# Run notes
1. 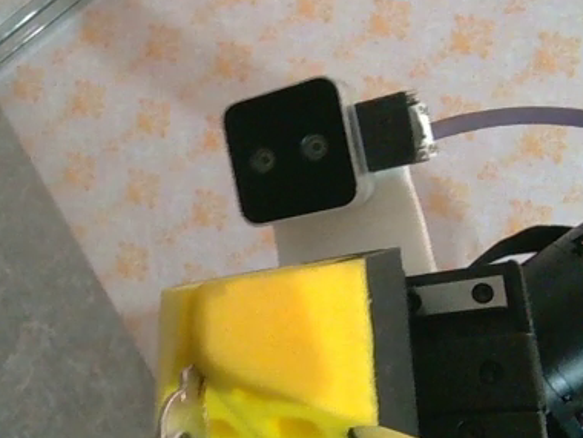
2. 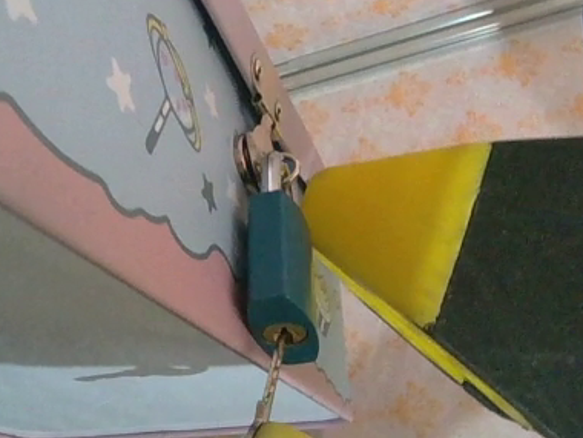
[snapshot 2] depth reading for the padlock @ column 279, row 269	10.2 cm
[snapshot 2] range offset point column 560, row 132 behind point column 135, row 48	59.4 cm
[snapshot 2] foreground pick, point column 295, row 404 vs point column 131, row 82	Point column 131, row 82
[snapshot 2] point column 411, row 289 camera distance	10.8 cm
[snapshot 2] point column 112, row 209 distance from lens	7.0 cm
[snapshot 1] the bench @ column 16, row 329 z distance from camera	52.1 cm
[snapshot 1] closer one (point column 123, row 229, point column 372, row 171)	Point column 372, row 171
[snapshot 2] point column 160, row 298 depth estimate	7.8 cm
